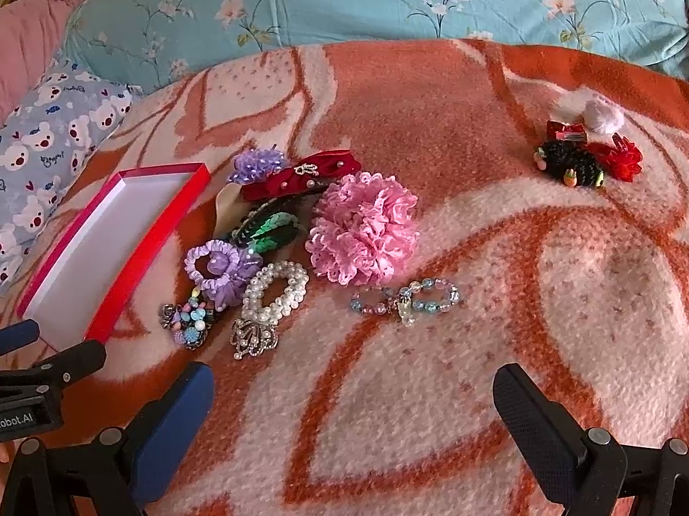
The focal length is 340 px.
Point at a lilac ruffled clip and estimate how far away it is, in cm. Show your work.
Position in the image: (255, 163)
Opposite edges: (233, 172), (284, 155)
Span in pixels = sqrt((284 - 233)**2 + (172 - 155)**2) = 54 px
Physical span ~ 6.0 cm
Distance = focal length * physical span / span in pixels = 340 * 6.0 / 54 = 37.8 cm
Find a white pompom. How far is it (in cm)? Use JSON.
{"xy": [604, 116], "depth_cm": 27.3}
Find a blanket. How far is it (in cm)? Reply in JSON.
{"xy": [352, 463], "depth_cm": 15.6}
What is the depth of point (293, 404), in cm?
18.7
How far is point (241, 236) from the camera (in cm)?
28.9
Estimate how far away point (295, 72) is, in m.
0.480
